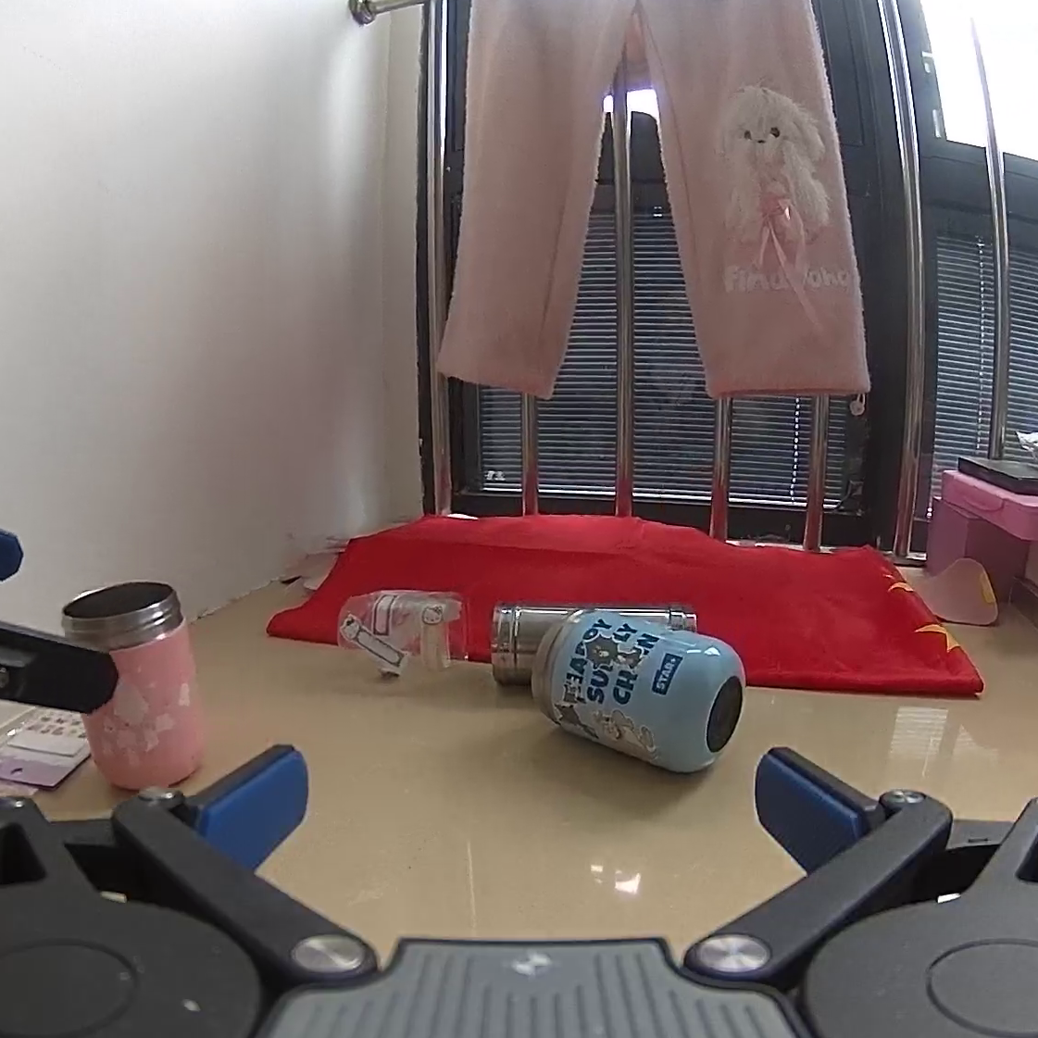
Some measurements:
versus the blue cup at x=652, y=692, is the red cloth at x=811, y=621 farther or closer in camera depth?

farther

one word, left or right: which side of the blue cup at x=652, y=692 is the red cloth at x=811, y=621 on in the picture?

right

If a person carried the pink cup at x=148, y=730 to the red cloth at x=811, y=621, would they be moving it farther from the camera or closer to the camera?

farther

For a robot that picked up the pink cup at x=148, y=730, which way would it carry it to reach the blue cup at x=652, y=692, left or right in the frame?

right

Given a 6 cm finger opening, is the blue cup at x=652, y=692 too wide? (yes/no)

yes

